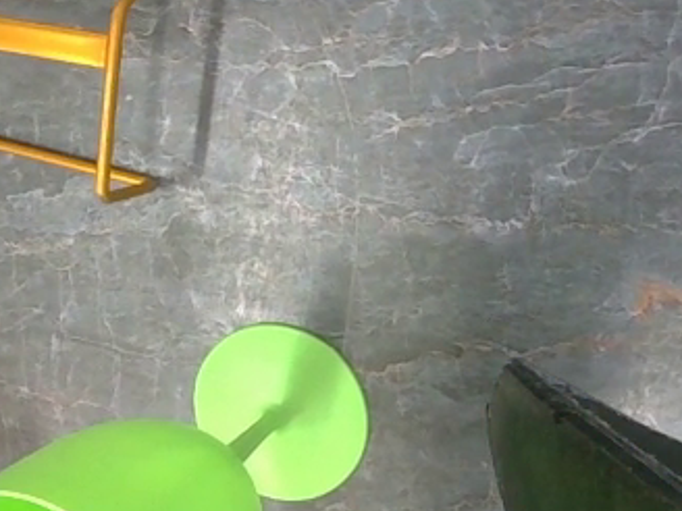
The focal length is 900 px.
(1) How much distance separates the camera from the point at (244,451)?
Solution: 36.5 cm
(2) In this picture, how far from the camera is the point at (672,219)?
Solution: 30.8 cm
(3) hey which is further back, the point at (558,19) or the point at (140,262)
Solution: the point at (140,262)
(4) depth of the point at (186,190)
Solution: 35.8 cm
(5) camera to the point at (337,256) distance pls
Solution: 34.4 cm
